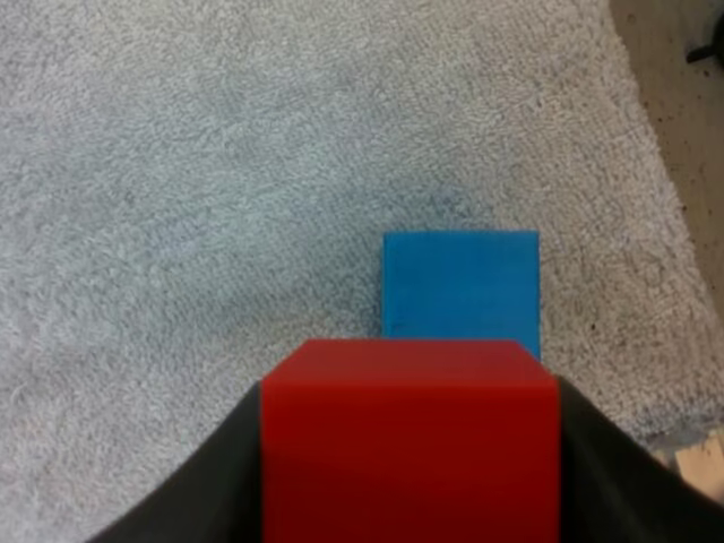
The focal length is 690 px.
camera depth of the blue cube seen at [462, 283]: 0.170 m
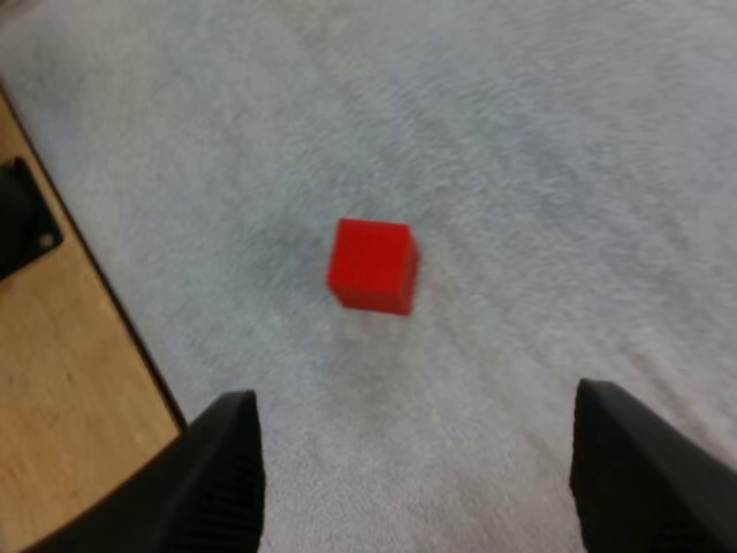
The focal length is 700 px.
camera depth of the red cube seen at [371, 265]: 0.362 m
